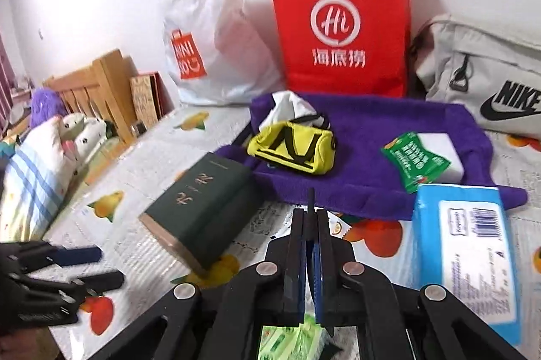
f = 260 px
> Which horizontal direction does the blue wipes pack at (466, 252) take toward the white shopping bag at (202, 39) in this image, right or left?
left
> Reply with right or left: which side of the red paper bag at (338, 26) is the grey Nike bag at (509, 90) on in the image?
right
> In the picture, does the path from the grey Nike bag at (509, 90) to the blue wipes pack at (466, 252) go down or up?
down
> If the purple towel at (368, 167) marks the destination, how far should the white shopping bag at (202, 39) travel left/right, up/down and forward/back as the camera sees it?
27 cm right / 22 cm down / 7 cm back
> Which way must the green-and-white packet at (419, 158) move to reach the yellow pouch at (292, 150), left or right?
left
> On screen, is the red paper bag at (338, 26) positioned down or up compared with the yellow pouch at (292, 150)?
up
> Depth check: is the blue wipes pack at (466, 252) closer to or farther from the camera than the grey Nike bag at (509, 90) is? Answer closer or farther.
closer
